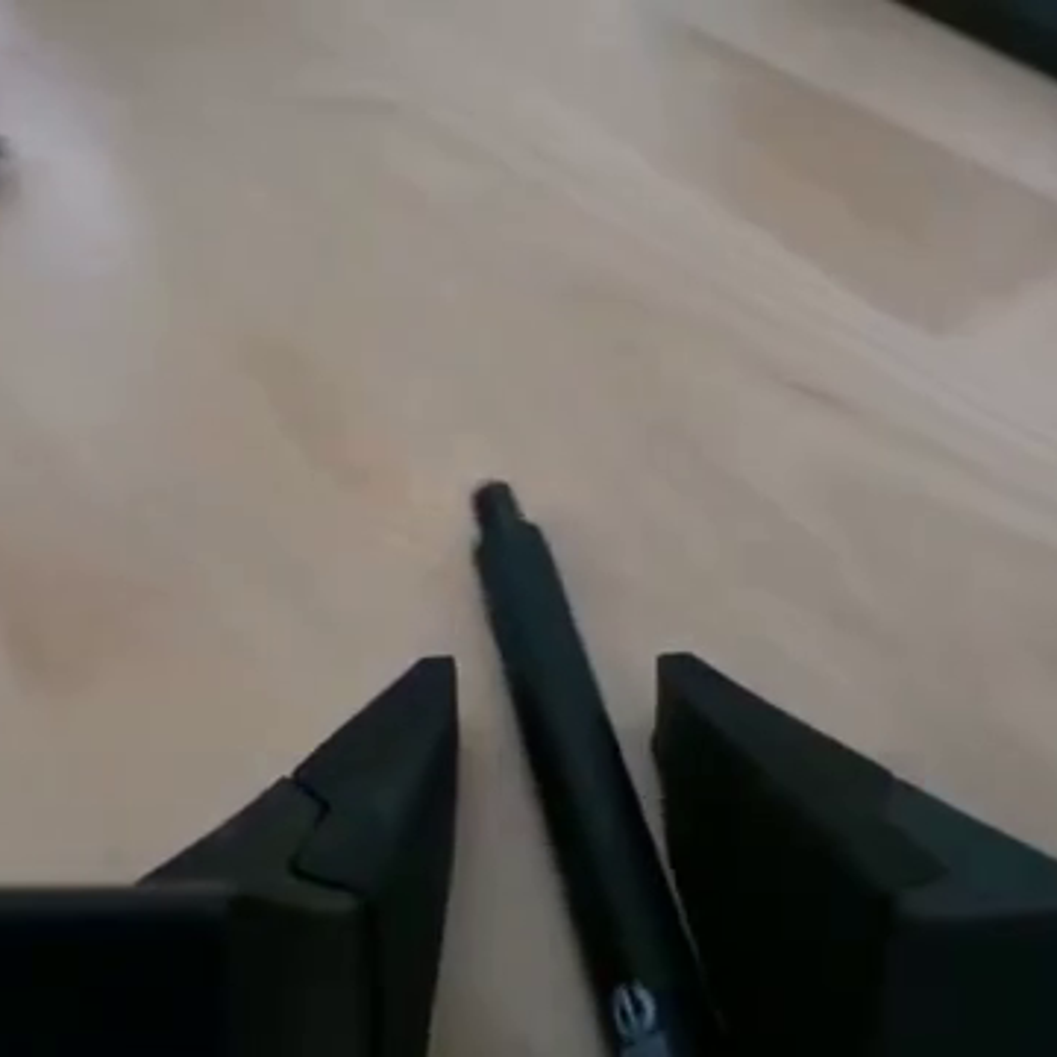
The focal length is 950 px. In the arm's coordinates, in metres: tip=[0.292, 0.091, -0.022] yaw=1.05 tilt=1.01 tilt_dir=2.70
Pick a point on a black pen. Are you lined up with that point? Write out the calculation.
Black pen: at (544, 676)
Going straight down, the gripper lands at: (550, 694)
Error right in the picture ~ 0.000 m
Error up in the picture ~ 0.001 m
Picture right, in the arm's axes = (cos(yaw), sin(yaw)) = (cos(1.05), sin(1.05)) = (0.498, 0.867)
Picture up, in the arm's axes = (-sin(yaw), cos(yaw)) = (-0.867, 0.498)
Move = error right * picture right + error up * picture up = 0.000 * (0.498, 0.867) + 0.001 * (-0.867, 0.498) = (-0.001, 0.000) m
Goal = tip + move = (0.292, 0.091) + (-0.001, 0.000) = (0.291, 0.091) m
Distance to move = sqrt((-0.001)**2 + 0.000**2) = 0.001 m
Lined up (within 0.02 m)? 0.001 < 0.02, so yes
